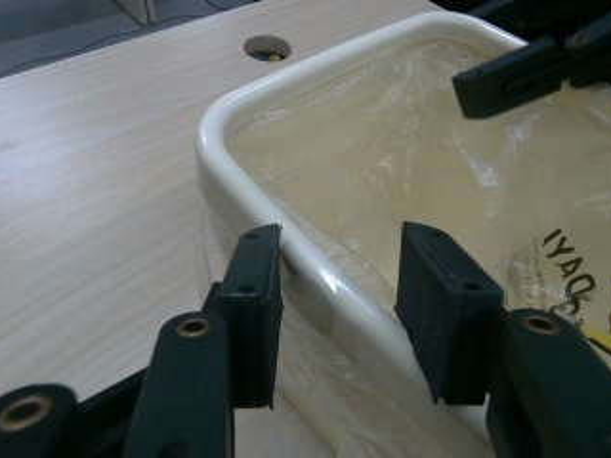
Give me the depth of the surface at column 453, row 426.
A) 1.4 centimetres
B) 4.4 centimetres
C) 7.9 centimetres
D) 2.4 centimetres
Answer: C
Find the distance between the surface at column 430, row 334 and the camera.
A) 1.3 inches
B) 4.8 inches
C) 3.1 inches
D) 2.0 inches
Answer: C
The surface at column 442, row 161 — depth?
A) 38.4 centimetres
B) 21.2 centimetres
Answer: B
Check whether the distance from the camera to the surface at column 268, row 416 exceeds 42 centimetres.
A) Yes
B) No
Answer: B
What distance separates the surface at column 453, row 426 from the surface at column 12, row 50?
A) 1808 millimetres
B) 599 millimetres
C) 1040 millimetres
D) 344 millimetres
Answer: A
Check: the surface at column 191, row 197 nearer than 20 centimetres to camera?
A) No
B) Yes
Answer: A
